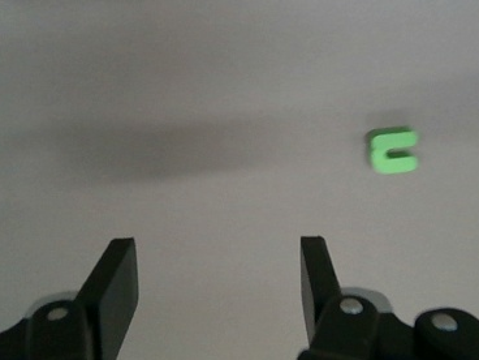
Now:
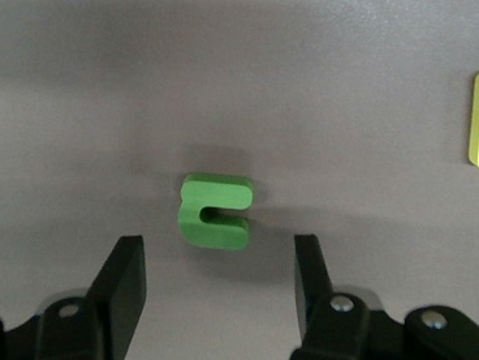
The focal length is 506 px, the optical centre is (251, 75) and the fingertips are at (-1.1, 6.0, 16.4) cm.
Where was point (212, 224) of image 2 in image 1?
[392, 158]
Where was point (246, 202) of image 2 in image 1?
[413, 141]
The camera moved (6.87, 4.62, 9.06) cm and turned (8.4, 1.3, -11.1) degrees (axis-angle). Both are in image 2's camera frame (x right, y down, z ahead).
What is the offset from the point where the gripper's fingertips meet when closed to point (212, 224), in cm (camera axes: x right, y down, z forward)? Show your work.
Match in image 1: (392, 158)
Lens distortion: small
Corrected for the turn = (392, 158) rotated by (-8.4, -1.3, 11.1) degrees = (359, 261)
Disparity in x = 359 - 212 = 147 px
Pixels from centre = 359 - 251 = 108 px
Depth = (focal length × move right - pixels from centre × move ahead) / disparity = (506 × 6.87 - 108 × 9.06) / 147 = (3476.22 - 978.48) / 147 = 2497.74 / 147 = 17.0 cm
Right of the camera = (x - centre x) × depth / focal length = (212 - 251) × 17.0 / 506 = -1.3 cm
Down from the camera = (y - centre y) × depth / focal length = (224 - 75) × 17.0 / 506 = 5.0 cm
Offset = (right, down, depth) - fingertips = (-1.3, 5.0, 17.0) - (-1.1, 6.0, 16.4) = (-0.2, -1.0, 0.6) cm
Would closing now pinch that exact spot? maybe
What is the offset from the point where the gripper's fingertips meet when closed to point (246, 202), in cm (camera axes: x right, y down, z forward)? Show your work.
Match in image 1: (413, 141)
Lens distortion: small
Corrected for the turn = (413, 141) rotated by (-8.4, -1.3, 11.1) degrees = (382, 247)
Disparity in x = 382 - 246 = 136 px
Pixels from centre = 382 - 251 = 131 px
Depth = (focal length × move right - pixels from centre × move ahead) / disparity = (506 × 6.87 - 131 × 9.06) / 136 = (3476.22 - 1186.86) / 136 = 2289.36 / 136 = 16.8 cm
Right of the camera = (x - centre x) × depth / focal length = (246 - 251) × 16.8 / 506 = -0.2 cm
Down from the camera = (y - centre y) × depth / focal length = (202 - 75) × 16.8 / 506 = 4.2 cm
Offset = (right, down, depth) - fingertips = (-0.2, 4.2, 16.8) - (-1.1, 6.0, 16.4) = (0.9, -1.8, 0.4) cm
Would closing now pinch that exact spot? maybe
